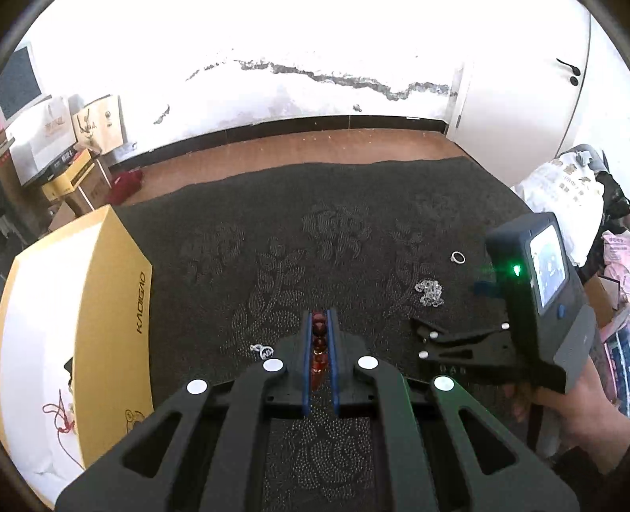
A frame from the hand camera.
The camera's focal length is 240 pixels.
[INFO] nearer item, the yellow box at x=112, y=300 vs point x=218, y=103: yellow box at x=112, y=300
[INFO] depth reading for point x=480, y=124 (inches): 46.2
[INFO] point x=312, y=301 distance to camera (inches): 9.5
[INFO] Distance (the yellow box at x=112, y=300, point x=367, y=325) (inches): 9.5
